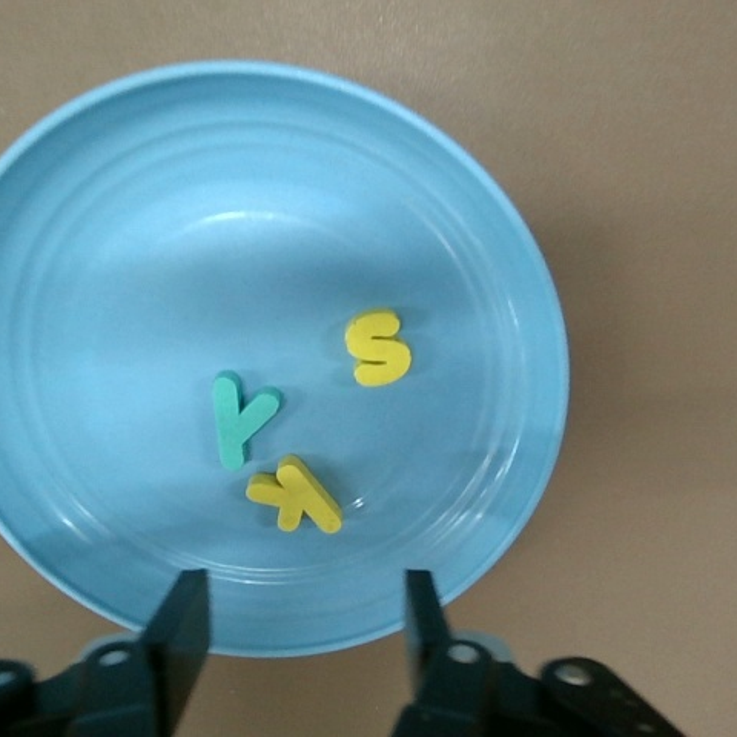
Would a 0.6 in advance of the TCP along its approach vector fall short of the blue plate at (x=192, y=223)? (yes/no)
yes
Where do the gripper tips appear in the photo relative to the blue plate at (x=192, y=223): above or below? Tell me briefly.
In the photo, the gripper tips are below the blue plate at (x=192, y=223).
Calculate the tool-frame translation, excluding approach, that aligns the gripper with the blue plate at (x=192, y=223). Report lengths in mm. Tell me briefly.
You'd move 37 mm to the left and 108 mm up.
